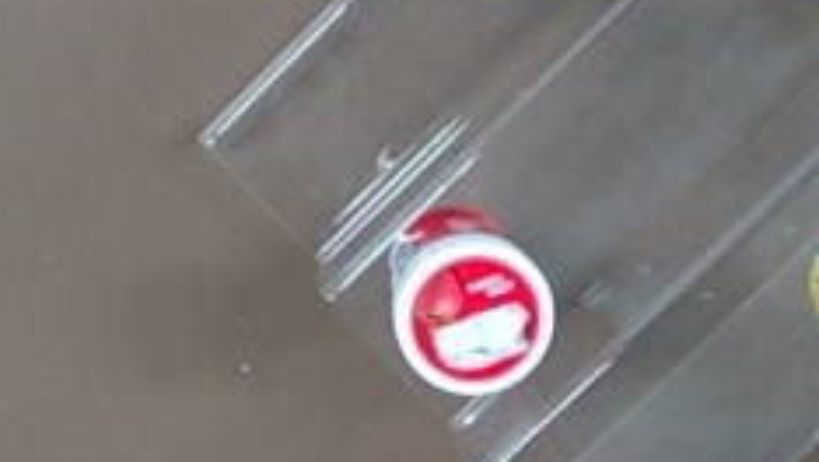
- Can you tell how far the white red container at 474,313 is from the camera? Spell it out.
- Four hundred thirty-two millimetres
